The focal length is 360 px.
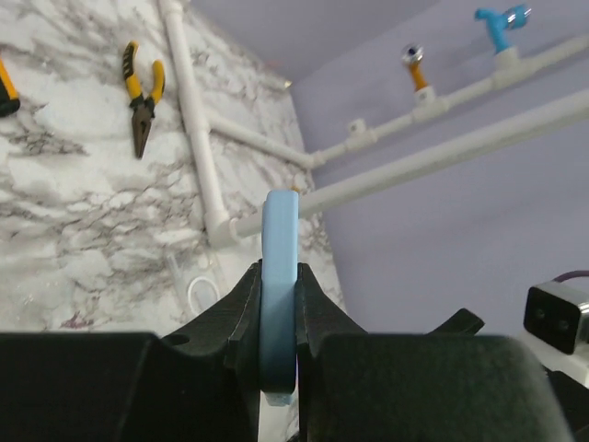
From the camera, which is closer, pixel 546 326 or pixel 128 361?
pixel 128 361

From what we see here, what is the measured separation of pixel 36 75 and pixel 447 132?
2.284ft

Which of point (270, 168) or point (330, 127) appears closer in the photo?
point (270, 168)

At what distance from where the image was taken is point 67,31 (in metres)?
0.39

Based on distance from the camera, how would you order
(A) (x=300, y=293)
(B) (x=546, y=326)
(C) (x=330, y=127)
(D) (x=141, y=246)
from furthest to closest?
(C) (x=330, y=127) → (D) (x=141, y=246) → (B) (x=546, y=326) → (A) (x=300, y=293)

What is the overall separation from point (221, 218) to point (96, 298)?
184 mm

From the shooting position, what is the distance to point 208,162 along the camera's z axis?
49.2 cm

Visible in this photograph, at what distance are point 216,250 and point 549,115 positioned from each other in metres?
0.40

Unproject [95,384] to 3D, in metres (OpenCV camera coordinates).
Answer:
(-0.017, 0.014, 0.031)

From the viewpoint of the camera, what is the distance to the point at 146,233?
1.321ft

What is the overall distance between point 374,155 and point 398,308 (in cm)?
34.8

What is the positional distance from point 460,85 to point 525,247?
350 millimetres

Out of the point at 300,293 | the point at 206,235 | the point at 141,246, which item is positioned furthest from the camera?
the point at 206,235

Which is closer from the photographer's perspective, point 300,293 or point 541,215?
point 300,293

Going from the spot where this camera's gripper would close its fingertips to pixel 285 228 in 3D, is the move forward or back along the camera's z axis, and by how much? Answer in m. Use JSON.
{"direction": "back", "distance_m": 0.021}

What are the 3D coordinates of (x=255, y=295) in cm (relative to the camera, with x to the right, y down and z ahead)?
(-1.3, 2.1, 10.7)

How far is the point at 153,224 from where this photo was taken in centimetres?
41.4

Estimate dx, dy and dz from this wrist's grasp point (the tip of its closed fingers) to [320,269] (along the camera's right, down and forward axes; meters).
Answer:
(0.055, 0.073, 0.608)

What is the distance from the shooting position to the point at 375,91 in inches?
32.90

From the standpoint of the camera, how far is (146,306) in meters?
0.37

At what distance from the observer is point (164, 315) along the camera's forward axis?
15.34 inches

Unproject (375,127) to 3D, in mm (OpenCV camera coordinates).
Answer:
(180, -225, 828)

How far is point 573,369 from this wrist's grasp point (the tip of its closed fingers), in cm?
24.1

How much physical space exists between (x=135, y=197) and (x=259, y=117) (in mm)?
388

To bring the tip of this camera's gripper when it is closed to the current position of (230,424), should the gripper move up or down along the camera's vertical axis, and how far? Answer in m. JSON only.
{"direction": "down", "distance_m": 0.020}

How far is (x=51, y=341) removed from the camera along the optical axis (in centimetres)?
3.3

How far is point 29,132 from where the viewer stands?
0.32 m
